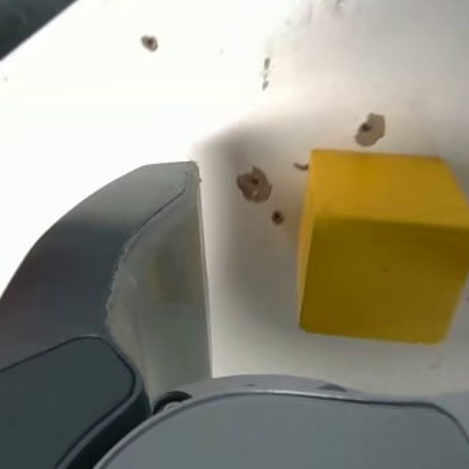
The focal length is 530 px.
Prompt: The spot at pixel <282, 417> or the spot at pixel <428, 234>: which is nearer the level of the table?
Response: The spot at pixel <428, 234>.

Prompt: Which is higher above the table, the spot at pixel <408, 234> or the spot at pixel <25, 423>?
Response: The spot at pixel <25, 423>.

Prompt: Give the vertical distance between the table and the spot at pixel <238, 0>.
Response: Approximately 0 millimetres.

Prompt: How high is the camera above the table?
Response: Approximately 155 millimetres.

